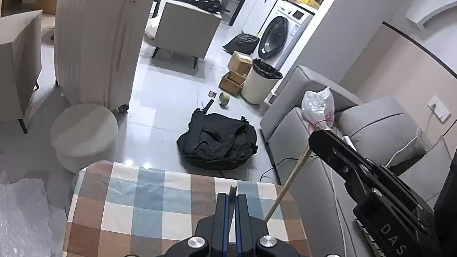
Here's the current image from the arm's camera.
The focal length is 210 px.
**Question:** Suppose a robot must pull the white plastic bag at x=318, y=106, not push it, so it lines up with the image centre. Which side of the white plastic bag at x=318, y=106 should the gripper hold, left or right?
**Answer:** Left

**Question:** If this image were split down the middle into two tiles, which tile would lack the part of the large white suitcase at x=101, y=32, right or left?
**Answer:** Right

**Question:** With columns numbered from the right edge, is the column shift that would bring the large white suitcase at x=101, y=32 to the centre positive or negative?
**Answer:** Negative

**Question:** Which side of the image is free of the white plastic bag at x=318, y=106, right or left?
**Answer:** Left

